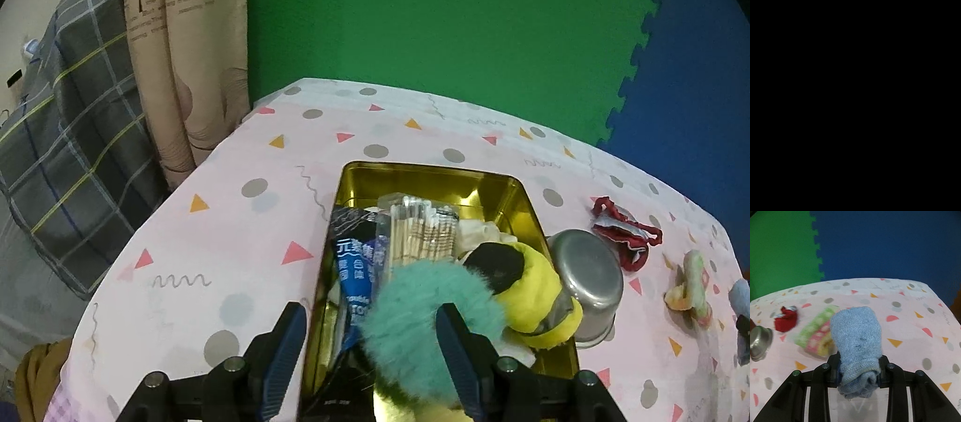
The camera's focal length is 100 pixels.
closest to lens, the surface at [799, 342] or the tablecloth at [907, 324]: surface at [799, 342]
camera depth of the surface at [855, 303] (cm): 31
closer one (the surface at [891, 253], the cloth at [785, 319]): cloth at [785, 319]
